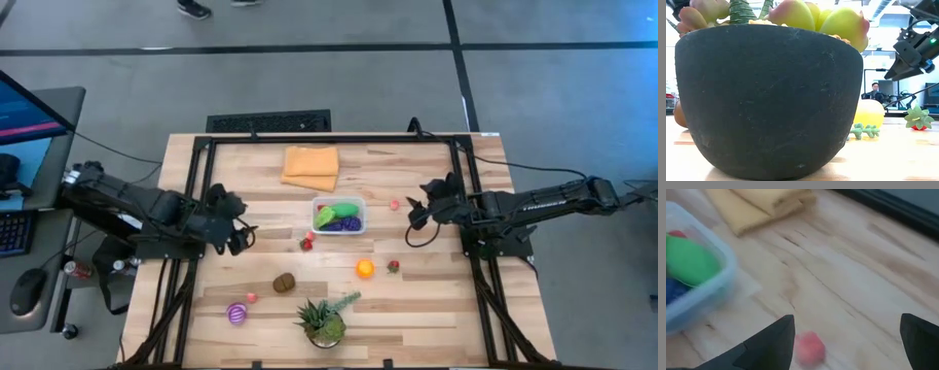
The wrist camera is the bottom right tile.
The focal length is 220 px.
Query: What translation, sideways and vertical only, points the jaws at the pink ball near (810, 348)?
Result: Left 27 mm and down 71 mm.
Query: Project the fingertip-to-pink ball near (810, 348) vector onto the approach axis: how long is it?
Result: About 73 mm.
